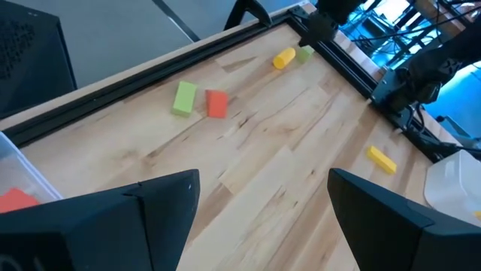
Prompt: Tell me the along-axis distance from the gripper's tips to the black frame rail located at (43, 124). Use inches.
Response: Roughly 7.7 in ahead of the tips.

Prompt: From fingertips to the green block located at (183, 105), what's the distance? Use inches.
Response: I'd put it at 12.3 in.

Prompt: Report the depth value at the red block located at (218, 98). Use inches.
Response: Its depth is about 16.9 in.

Prompt: how far sideways is the red block located at (218, 98) from the tool tip
Use inches.
Response: Just about 2.2 in to the left.

Prompt: Tell me the sideways offset of the black frame rail located at (43, 124) relative to the end effector. Use inches.
Response: Roughly 10.3 in to the left.

